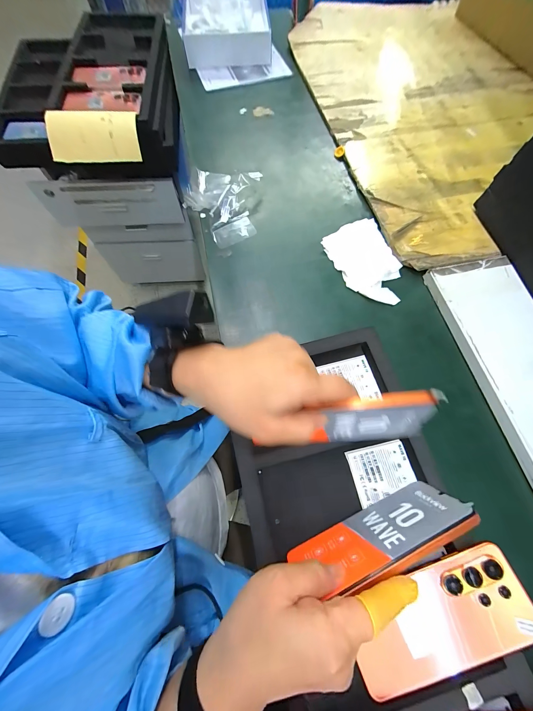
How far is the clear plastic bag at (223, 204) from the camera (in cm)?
45.7
